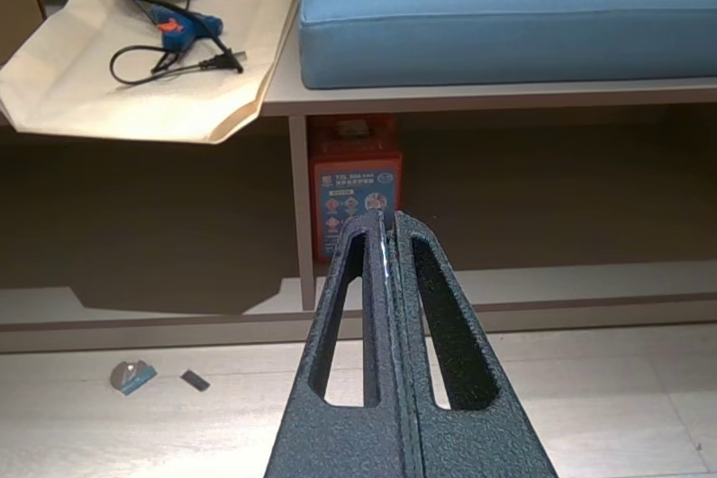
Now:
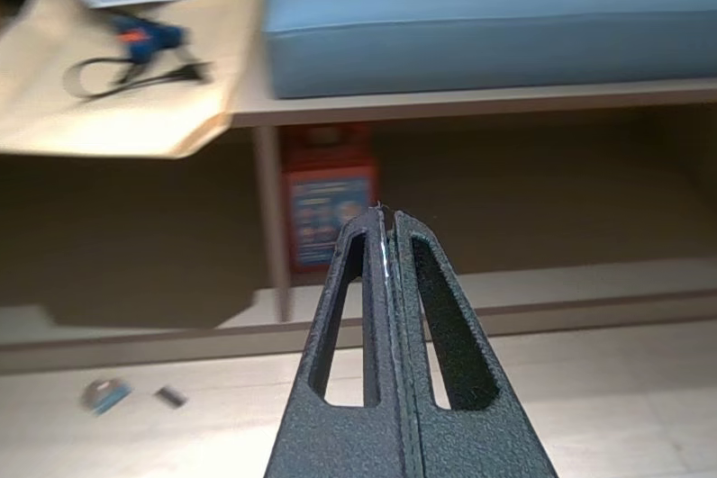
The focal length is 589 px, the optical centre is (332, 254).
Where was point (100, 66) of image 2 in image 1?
[138, 53]
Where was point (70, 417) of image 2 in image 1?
[98, 396]
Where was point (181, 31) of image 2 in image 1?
[214, 21]
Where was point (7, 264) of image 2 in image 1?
[40, 246]
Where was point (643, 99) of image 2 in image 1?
[674, 96]
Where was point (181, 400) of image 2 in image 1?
[205, 383]
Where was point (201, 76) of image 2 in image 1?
[233, 65]
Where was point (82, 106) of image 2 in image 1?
[121, 92]
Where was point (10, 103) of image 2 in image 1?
[52, 88]
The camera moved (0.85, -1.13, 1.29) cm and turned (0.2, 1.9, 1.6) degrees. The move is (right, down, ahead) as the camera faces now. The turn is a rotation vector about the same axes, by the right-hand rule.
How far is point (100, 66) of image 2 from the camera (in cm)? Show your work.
Match in image 1: (138, 53)
Lens distortion: small
Corrected for the turn = (138, 53) rotated by (-0.2, -1.9, -1.6) degrees = (111, 59)
Parallax in x = 111 − 100 = 11 px
Pixels from centre = 111 − 332 = -221 px
Depth = (focal length × move right − pixels from centre × move ahead) ÷ parallax = (589 × 0.85 − (-221) × 1.29) ÷ 11 = (500.65 − (-285.09)) ÷ 11 = 785.74 ÷ 11 = 71.4 cm
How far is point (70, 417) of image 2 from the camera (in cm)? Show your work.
Match in image 1: (98, 396)
Lens distortion: small
Corrected for the turn = (98, 396) rotated by (-0.2, -1.9, -1.6) degrees = (79, 407)
Parallax in y = 407 − 417 = -10 px
Pixels from centre = 407 − 254 = 153 px
Depth = (focal length × move down − pixels from centre × move ahead) ÷ parallax = (589 × (-1.13) − 153 × 1.29) ÷ (-10) = (-665.57 − 197.37) ÷ (-10) = -862.94 ÷ (-10) = 86.3 cm
